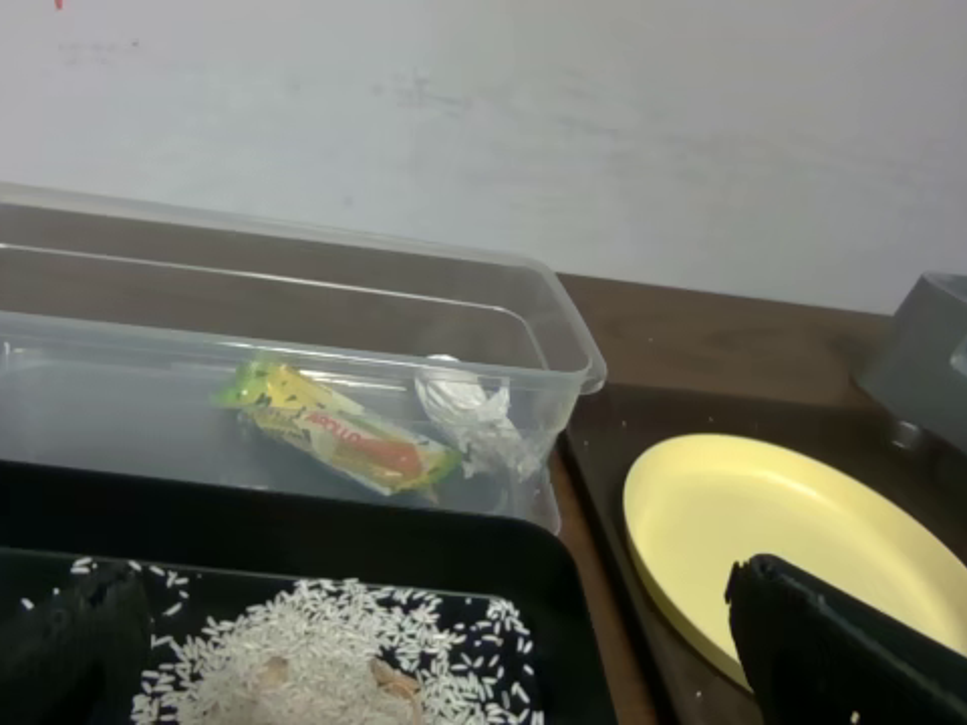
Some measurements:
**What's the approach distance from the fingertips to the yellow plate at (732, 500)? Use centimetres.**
roughly 23.5 cm

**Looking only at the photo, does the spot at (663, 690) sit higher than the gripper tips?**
no

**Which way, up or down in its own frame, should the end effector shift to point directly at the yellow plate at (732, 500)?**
down

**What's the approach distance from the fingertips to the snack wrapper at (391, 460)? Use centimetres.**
roughly 17.1 cm

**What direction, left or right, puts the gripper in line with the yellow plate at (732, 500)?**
right

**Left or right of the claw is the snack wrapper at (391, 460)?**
left

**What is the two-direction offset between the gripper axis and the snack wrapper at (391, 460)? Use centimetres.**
left by 1.8 cm, then down by 9.4 cm

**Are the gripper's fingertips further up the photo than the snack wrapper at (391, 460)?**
no

